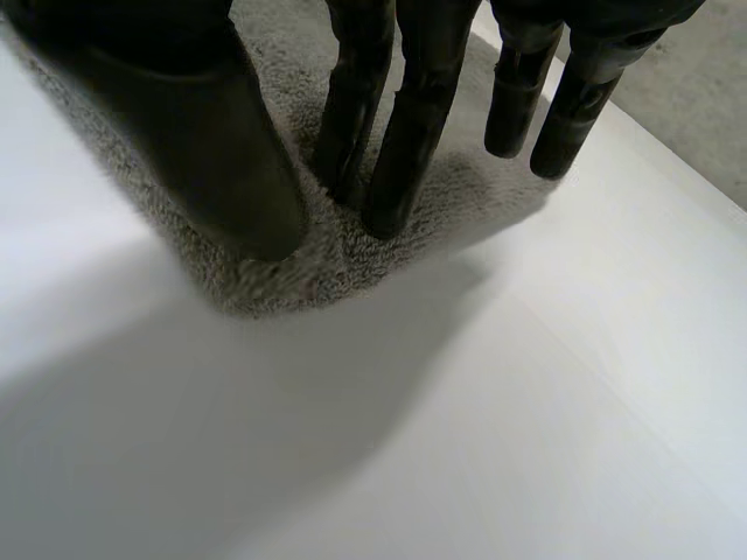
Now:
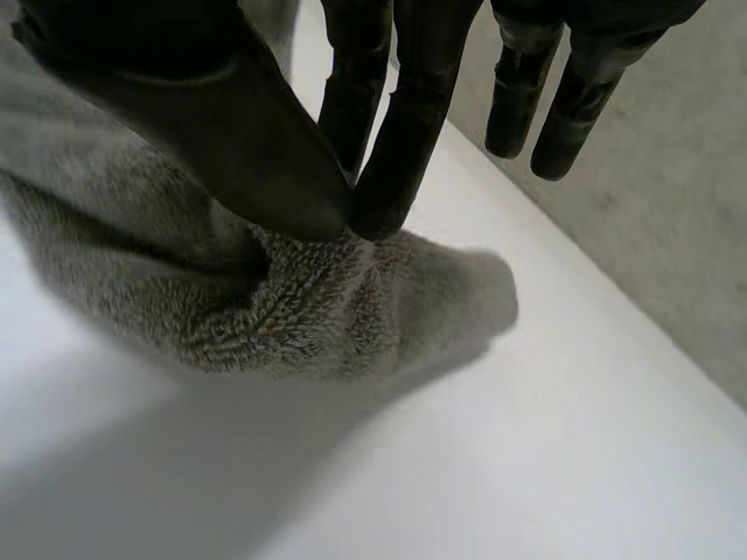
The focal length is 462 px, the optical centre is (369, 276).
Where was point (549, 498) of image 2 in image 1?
[599, 352]
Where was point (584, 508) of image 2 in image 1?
[638, 361]
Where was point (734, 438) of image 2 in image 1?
out of view
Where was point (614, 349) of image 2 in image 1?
[668, 208]
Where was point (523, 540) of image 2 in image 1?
[572, 391]
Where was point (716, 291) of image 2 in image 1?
out of view
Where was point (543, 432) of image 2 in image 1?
[589, 288]
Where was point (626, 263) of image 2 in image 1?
[679, 121]
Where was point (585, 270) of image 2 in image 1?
[631, 132]
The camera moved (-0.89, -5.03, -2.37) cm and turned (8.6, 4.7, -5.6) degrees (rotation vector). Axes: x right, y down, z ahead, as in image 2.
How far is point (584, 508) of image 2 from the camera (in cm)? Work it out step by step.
In image 1: (638, 361)
Lens distortion: small
Without the rotation = (638, 361) rotated by (-8.6, -4.7, 5.6) degrees = (587, 454)
Disparity in y = 454 - 508 = -54 px
Pixels from centre = 454 - 276 = 178 px
Depth = (focal length × move down - pixels from centre × move ahead) / disparity = (462 × (-5.03) - 178 × (-2.37)) / (-54) = (-2323.86 - (-421.86)) / (-54) = -1902 / (-54) = 35.2 cm
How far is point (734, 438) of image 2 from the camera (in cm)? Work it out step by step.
In image 1: out of view, so can't triangulate
Depth ≈ 52.7 cm
